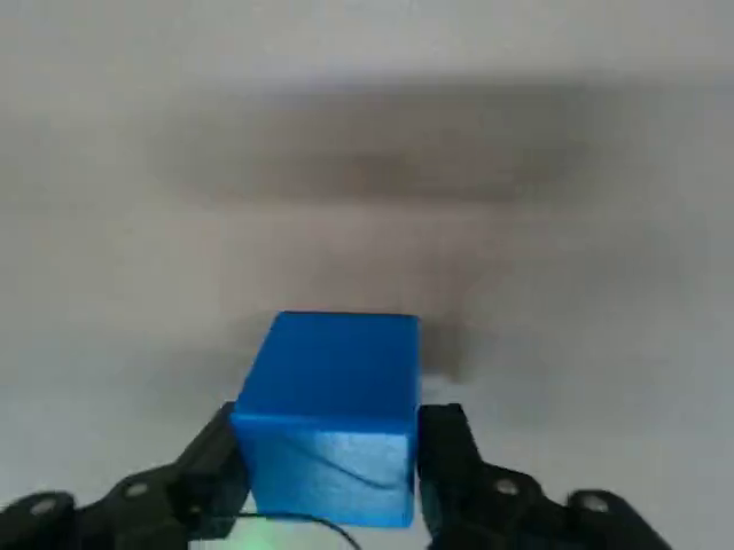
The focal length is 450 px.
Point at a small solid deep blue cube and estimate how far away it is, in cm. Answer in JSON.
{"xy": [325, 415], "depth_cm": 11.4}
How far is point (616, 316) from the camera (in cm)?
15.0
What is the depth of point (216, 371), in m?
0.181
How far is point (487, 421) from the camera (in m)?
0.180
